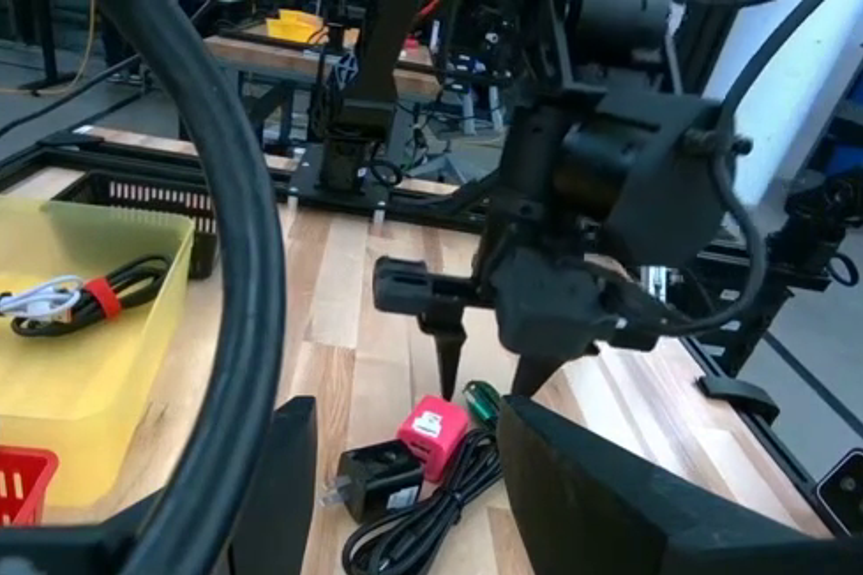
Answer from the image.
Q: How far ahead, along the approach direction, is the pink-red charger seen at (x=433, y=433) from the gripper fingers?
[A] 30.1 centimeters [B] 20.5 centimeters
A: B
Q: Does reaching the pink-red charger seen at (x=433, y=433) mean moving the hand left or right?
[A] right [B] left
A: A
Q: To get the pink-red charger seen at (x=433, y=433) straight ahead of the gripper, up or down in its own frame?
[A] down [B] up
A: A
